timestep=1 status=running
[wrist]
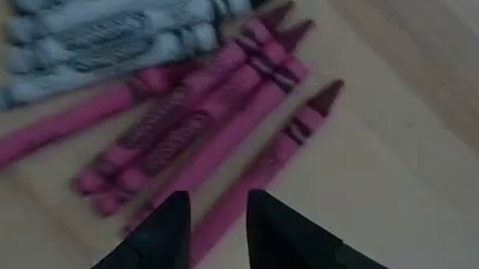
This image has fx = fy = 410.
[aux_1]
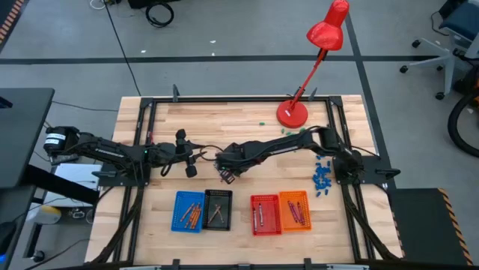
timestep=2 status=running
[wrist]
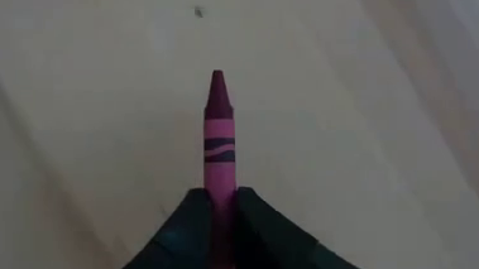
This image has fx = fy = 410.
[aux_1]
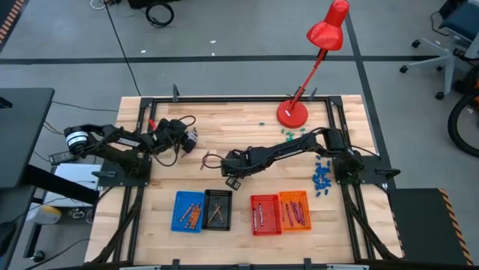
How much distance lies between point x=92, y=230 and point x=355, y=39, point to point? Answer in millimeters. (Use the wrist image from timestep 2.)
About 103 millimeters
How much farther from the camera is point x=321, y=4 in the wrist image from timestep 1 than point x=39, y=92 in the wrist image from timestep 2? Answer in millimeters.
21 millimeters
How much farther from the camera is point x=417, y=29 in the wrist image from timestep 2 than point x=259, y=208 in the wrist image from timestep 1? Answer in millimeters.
49 millimeters
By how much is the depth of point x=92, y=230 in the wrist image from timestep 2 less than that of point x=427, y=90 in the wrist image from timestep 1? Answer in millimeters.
24 millimeters
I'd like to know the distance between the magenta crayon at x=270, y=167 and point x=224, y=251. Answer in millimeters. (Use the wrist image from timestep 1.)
About 33 millimeters
